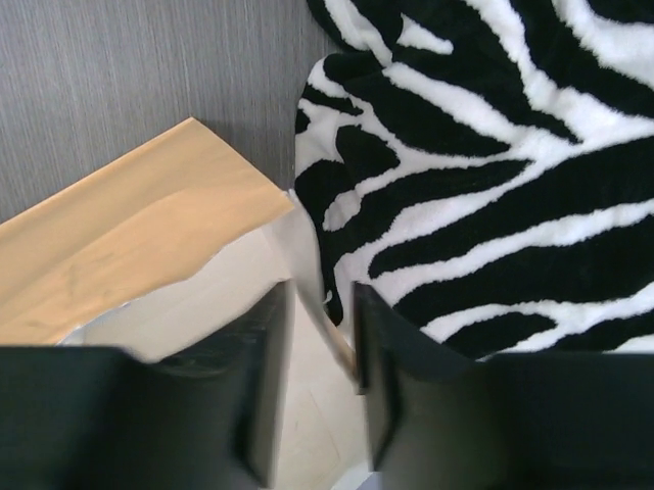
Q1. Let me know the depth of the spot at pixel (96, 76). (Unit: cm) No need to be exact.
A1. About 30 centimetres from the camera.

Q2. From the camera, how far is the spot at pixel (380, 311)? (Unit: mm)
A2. It's about 112 millimetres away.

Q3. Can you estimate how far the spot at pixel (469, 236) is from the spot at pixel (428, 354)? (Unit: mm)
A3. The distance is about 212 millimetres.

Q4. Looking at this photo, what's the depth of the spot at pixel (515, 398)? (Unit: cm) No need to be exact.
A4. The depth is 3 centimetres.

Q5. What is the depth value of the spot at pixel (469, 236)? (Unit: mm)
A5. Roughly 276 millimetres.

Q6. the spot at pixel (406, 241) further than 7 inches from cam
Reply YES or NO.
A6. YES

